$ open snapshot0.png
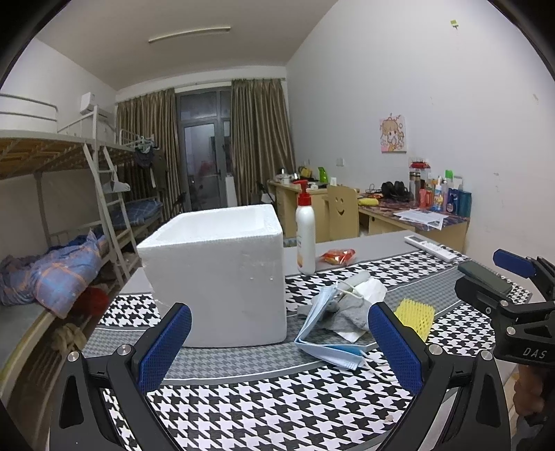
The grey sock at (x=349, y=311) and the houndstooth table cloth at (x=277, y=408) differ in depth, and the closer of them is the houndstooth table cloth.
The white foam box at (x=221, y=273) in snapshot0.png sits 0.22 m from the camera.
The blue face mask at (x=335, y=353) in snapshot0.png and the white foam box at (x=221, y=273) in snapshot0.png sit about 0.16 m from each other.
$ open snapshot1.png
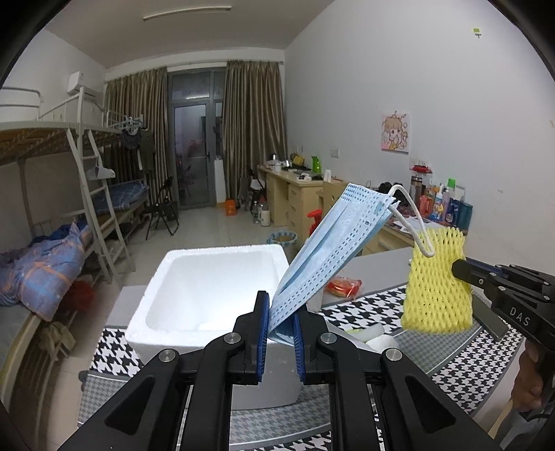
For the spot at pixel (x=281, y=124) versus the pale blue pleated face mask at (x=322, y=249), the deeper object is the spot at pixel (x=281, y=124).
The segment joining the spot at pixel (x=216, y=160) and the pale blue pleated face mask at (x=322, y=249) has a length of 3.77 m.
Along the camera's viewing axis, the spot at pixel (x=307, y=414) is 0.21 m out.
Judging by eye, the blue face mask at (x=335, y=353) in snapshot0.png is 0.22 m from the camera.
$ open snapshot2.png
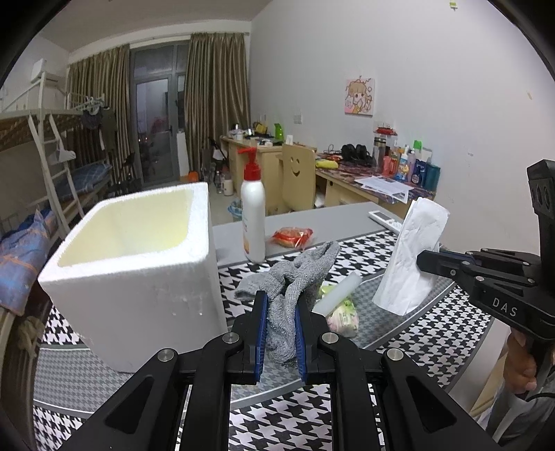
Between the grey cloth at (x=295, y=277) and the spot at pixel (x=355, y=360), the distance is 0.06 m.
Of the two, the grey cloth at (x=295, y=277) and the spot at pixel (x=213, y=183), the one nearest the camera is the grey cloth at (x=295, y=277).
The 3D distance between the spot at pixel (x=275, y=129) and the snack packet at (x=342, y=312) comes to 2.74 m.
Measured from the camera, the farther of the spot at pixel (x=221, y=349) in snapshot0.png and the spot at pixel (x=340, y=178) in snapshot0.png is the spot at pixel (x=340, y=178) in snapshot0.png.
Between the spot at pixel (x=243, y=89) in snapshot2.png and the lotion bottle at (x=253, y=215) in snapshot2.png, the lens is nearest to the lotion bottle at (x=253, y=215) in snapshot2.png.
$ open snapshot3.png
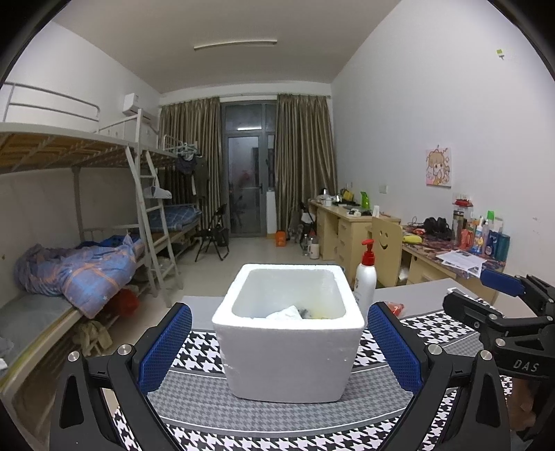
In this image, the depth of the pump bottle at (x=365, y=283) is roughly 0.39 m.
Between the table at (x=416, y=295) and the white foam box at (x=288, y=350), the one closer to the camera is the white foam box.
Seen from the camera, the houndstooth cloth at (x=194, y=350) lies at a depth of 0.36 m.
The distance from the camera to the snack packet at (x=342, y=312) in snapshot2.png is 0.26 m.
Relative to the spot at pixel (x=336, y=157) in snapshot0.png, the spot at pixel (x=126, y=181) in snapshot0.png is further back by 0.77 m.
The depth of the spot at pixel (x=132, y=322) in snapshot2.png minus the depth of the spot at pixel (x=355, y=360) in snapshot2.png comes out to 0.07 m.
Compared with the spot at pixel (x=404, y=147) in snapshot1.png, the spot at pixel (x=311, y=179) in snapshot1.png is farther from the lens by 0.78 m.
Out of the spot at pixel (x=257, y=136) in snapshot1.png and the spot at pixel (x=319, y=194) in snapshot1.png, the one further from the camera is the spot at pixel (x=257, y=136) in snapshot1.png.
